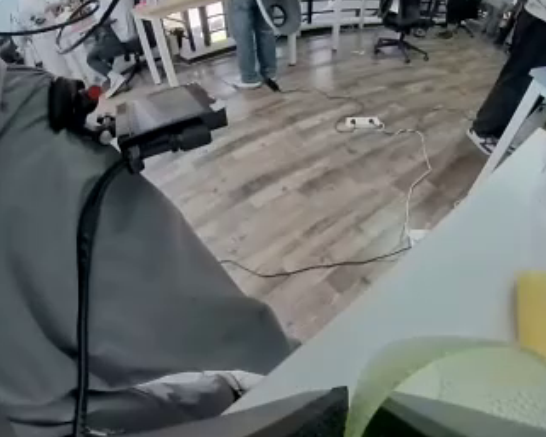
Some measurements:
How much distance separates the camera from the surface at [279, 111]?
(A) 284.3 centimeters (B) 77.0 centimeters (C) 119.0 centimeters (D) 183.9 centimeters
D
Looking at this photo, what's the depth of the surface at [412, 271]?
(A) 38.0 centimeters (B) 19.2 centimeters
B
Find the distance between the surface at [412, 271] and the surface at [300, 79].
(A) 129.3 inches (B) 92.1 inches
B
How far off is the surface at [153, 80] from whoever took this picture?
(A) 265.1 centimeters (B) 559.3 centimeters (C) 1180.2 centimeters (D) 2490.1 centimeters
A
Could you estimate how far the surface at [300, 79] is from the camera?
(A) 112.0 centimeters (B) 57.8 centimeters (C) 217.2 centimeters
C
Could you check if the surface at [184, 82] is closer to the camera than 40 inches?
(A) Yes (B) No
B
